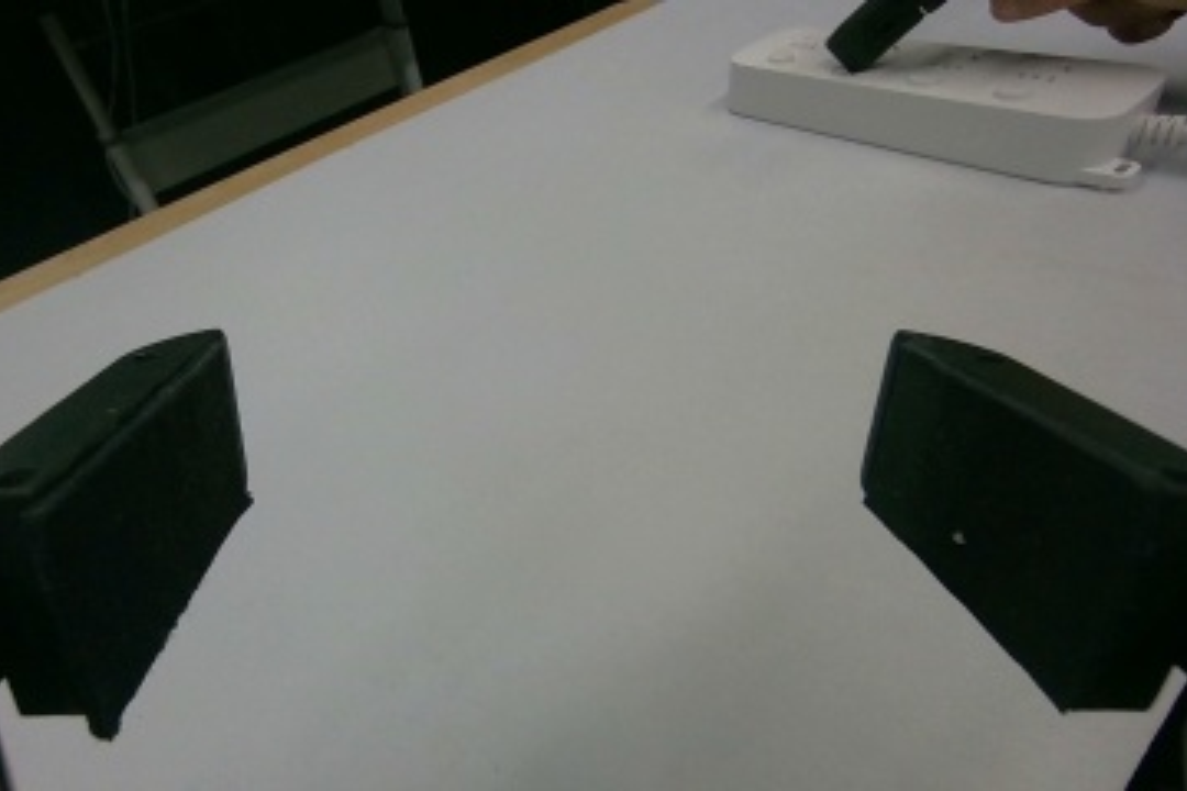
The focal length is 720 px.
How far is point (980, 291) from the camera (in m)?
0.275
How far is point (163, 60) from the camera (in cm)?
155.6
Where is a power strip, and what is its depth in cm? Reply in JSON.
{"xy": [1020, 113], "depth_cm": 31.5}
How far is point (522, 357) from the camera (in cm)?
29.7
